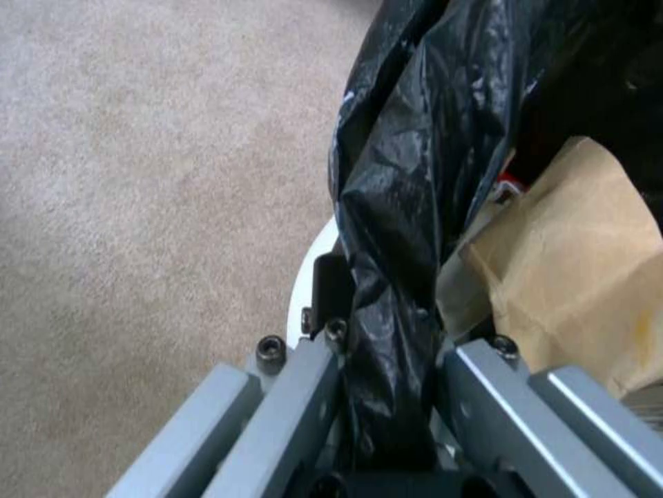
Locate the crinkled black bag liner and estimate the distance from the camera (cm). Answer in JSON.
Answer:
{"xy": [401, 208], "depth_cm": 9.3}

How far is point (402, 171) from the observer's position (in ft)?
0.31

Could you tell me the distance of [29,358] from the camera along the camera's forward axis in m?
0.40

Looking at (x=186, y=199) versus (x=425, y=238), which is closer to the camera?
(x=425, y=238)

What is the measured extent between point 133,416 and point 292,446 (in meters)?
0.40

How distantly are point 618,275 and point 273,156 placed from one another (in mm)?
567

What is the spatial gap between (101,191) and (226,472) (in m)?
0.58

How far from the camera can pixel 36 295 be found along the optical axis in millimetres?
433

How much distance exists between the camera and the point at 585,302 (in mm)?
126

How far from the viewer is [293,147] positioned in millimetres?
652

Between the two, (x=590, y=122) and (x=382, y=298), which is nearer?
(x=382, y=298)

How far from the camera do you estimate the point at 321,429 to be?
9.1cm

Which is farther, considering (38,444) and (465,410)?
(38,444)

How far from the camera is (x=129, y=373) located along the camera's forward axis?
0.41 m

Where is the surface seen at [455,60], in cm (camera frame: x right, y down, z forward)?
(3.6, -4.1, 9.8)

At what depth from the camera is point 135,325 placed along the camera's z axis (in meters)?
0.44

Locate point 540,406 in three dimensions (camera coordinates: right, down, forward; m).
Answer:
(0.048, 0.027, 0.077)

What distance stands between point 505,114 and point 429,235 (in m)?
0.04
